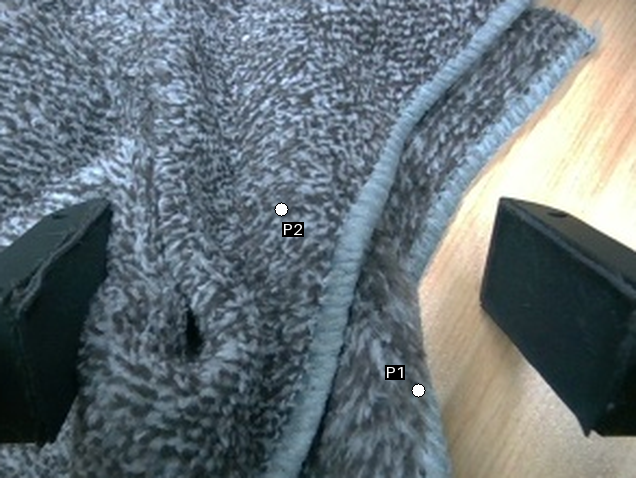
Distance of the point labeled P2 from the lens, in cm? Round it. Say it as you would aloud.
Nine centimetres
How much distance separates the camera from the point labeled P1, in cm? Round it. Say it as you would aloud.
Eight centimetres
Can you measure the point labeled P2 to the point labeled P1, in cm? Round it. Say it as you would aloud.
Four centimetres
